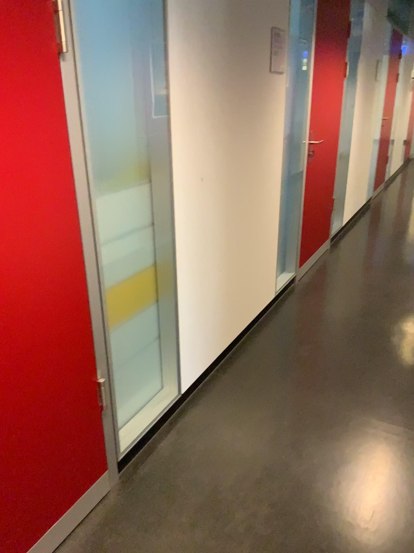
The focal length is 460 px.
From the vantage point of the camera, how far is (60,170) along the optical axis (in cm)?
127

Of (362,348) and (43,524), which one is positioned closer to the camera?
(43,524)

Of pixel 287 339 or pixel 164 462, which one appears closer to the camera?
pixel 164 462

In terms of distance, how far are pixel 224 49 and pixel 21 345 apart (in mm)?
1486

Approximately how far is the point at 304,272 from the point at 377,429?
188 cm

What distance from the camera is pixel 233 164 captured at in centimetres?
223

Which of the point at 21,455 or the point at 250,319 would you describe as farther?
the point at 250,319

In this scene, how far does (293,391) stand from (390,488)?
2.17ft

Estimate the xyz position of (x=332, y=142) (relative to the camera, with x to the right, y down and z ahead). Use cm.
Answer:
(107, -108, 389)

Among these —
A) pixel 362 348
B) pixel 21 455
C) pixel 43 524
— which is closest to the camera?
pixel 21 455

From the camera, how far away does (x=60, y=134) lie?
4.11 feet

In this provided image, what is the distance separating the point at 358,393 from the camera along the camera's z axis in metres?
2.26

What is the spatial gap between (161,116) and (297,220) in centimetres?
182

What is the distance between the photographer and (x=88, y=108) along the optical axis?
1.46 m

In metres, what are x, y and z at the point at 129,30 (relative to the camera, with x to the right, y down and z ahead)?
(-0.27, -0.83, 1.60)

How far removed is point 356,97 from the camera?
447cm

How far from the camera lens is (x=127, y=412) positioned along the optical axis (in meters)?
1.92

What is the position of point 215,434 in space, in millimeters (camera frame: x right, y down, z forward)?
(42, 717, 2012)

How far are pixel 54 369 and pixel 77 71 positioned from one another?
857 millimetres

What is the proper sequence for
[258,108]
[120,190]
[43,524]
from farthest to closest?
[258,108], [120,190], [43,524]

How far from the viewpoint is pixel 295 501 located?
1.67 metres

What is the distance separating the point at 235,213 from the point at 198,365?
2.58 feet

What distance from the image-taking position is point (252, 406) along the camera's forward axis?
86.3 inches
